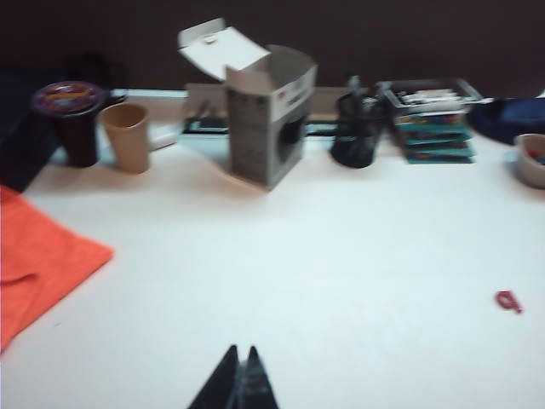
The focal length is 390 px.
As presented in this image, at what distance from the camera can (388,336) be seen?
44.8 centimetres

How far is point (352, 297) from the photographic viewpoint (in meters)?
0.485

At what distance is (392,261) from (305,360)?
19.3cm

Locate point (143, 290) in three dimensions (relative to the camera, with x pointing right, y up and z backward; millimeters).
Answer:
(-168, -104, -479)

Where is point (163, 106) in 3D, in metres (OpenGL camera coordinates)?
(-0.246, 0.210, -0.818)

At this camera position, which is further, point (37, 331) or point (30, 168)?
point (30, 168)

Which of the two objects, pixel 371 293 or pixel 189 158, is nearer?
pixel 371 293

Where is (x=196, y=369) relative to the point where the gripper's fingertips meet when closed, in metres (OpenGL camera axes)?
(-0.079, -0.135, -0.314)

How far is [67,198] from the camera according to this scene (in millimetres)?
593

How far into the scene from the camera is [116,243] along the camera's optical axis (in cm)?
53.3

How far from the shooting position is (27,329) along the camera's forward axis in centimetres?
43.2

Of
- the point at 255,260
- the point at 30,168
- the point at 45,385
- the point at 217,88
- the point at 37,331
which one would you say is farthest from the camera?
the point at 217,88

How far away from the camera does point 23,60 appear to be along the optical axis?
770 mm

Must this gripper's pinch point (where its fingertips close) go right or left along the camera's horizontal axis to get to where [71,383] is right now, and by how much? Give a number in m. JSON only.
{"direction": "left", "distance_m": 0.200}

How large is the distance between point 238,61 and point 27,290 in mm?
413

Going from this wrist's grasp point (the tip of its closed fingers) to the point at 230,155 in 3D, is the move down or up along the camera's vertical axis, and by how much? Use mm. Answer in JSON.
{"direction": "up", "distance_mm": 119}

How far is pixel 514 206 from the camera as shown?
2.067 feet

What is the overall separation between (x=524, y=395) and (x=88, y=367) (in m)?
0.456

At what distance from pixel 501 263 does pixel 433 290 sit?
11.8cm

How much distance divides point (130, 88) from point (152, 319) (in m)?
0.556

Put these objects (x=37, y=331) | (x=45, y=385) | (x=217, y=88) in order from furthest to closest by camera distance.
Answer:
(x=217, y=88) > (x=37, y=331) > (x=45, y=385)

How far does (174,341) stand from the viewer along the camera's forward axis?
43.1 centimetres

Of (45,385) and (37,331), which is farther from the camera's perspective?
(37,331)

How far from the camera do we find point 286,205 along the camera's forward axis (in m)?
0.606

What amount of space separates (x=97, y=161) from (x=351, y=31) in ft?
1.728

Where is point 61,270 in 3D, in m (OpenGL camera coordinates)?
(-0.270, -0.080, -0.482)

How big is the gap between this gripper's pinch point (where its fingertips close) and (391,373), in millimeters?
373
